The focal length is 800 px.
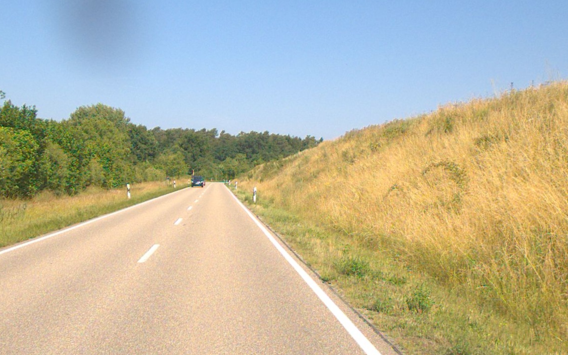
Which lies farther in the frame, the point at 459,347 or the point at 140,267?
the point at 140,267

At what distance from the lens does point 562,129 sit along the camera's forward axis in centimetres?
1840

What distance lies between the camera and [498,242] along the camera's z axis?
12.3m

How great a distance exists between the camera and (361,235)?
20.5 metres

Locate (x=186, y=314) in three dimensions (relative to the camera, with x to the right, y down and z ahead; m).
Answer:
(-1.10, 1.47, 9.01)

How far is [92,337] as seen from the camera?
24.5 ft

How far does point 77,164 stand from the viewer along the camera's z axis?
69.1 metres

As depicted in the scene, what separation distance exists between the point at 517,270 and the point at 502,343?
153 inches

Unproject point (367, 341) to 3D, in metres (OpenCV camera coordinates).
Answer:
(0.79, 1.48, 7.66)

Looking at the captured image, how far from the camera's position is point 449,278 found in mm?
12727

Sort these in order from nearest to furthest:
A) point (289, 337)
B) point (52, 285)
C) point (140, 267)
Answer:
point (289, 337), point (52, 285), point (140, 267)

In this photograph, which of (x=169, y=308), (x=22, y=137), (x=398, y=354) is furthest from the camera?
(x=22, y=137)

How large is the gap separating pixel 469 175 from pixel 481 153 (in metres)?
2.69

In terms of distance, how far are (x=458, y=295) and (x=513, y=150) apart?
934 cm

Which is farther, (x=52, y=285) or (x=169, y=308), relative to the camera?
(x=52, y=285)

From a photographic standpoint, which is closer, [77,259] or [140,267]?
[140,267]

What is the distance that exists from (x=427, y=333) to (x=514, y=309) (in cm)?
261

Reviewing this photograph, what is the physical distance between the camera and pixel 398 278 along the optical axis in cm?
1231

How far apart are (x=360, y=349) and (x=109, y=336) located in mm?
2382

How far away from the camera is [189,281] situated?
11711 mm

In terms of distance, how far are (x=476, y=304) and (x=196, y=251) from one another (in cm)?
726

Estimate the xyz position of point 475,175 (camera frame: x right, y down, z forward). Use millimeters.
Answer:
(4418, -46, 18851)

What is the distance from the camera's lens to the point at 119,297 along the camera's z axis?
1002 centimetres
